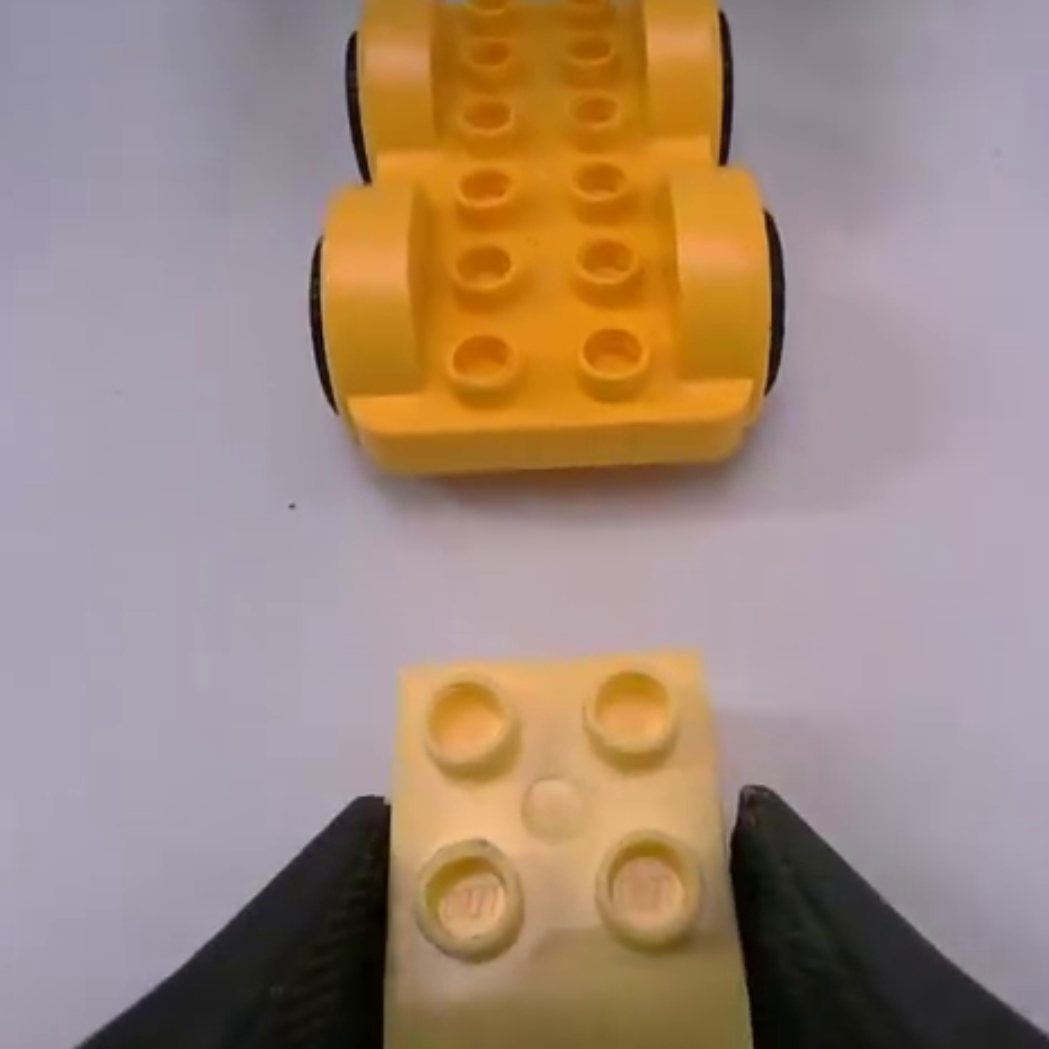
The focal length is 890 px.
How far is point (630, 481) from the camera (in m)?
0.127
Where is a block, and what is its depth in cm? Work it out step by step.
Pixel: (562, 912)
Endpoints: (391, 851), (725, 851)
Span in the image = 725 - 391 = 334 px
Real span ≈ 3.2 cm
Distance = focal length · real span / span in the image = 890 · 3.2 / 334 = 8.5 cm
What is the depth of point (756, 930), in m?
0.081
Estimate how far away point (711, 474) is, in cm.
12.7
